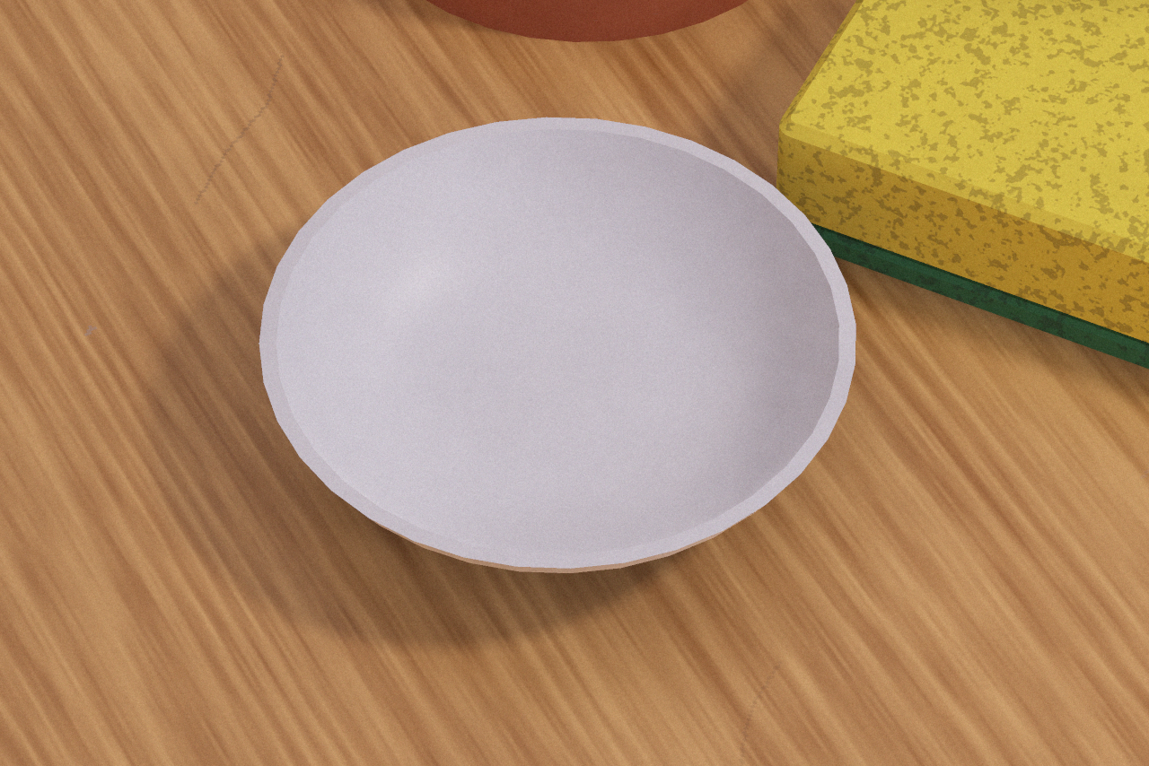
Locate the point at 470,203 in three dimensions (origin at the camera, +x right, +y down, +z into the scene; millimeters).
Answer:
(-19, -34, 869)

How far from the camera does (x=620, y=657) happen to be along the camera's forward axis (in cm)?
81.8

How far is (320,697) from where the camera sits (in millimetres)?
813

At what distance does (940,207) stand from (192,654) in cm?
16.0

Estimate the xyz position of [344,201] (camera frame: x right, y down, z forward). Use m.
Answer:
(-0.042, -0.033, 0.856)

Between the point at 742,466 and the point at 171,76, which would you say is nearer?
the point at 742,466

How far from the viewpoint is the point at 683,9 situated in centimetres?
91.4

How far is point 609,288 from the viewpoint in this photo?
86.8 cm

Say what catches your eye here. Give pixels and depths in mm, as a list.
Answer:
- bowl (557,343): 860 mm

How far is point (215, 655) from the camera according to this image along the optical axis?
0.819 m

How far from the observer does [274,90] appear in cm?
90.8

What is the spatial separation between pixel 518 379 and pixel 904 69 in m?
0.093

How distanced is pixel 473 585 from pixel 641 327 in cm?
6.5

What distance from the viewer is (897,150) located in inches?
33.65

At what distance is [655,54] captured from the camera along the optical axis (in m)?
0.914

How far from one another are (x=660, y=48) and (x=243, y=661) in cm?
16.8

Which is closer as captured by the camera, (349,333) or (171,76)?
(349,333)
